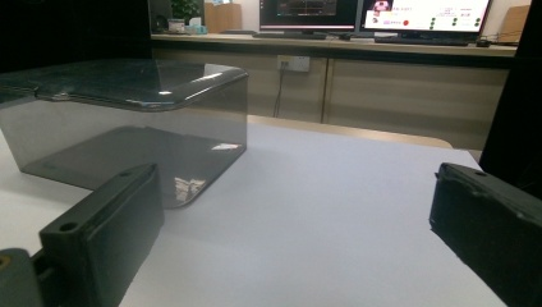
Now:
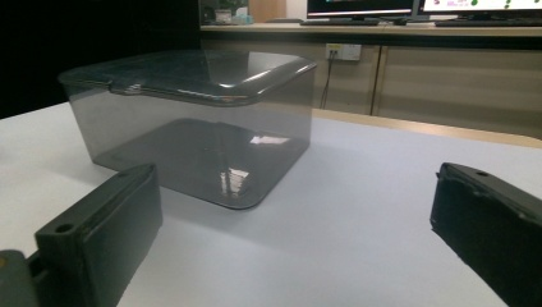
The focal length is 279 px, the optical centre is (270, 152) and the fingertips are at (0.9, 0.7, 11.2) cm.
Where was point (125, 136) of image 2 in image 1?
[57, 143]
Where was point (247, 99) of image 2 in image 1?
[173, 104]
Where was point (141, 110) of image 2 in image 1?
[72, 117]
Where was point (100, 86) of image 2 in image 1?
[26, 92]
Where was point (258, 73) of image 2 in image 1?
[189, 81]
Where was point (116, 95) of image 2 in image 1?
[44, 101]
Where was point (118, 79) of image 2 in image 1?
[45, 86]
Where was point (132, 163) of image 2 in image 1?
[66, 170]
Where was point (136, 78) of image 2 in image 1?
[64, 85]
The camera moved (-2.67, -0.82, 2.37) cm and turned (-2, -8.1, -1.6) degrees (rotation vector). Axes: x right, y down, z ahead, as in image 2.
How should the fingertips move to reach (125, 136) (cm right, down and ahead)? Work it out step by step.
In image 1: (57, 143)
Lens distortion: small, but the parallax is too slight for a reliable depth
Depth ≈ 26.7 cm
Right of the camera = (x - centre x) * depth / focal length = (125 - 270) * 26.7 / 279 = -13.9 cm
Down from the camera = (y - centre y) * depth / focal length = (136 - 152) * 26.7 / 279 = -1.5 cm
From the fingertips = (right, down, depth) - fingertips = (-13.9, -1.5, 26.7) - (0.9, 0.7, 11.2) = (-14.8, -2.2, 15.5) cm
Between the fingers? no
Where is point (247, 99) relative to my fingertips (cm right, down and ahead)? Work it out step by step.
In image 1: (173, 104)
Lens distortion: small
With the camera's turn undone = (173, 104) rotated by (2, 8.1, 1.6) degrees = (216, 94)
Disparity in x = 216 - 247 = -31 px
Pixels from centre = 216 - 270 = -54 px
Depth = (focal length * move right - pixels from centre * move ahead) / disparity = (279 * (-2.67) - (-54) * 2.37) / (-31) = (-744.93 - (-127.98)) / (-31) = -616.95 / (-31) = 19.9 cm
Right of the camera = (x - centre x) * depth / focal length = (247 - 270) * 19.9 / 279 = -1.6 cm
Down from the camera = (y - centre y) * depth / focal length = (99 - 152) * 19.9 / 279 = -3.8 cm
From the fingertips = (right, down, depth) - fingertips = (-1.6, -3.8, 19.9) - (0.9, 0.7, 11.2) = (-2.5, -4.5, 8.7) cm
Between the fingers? no
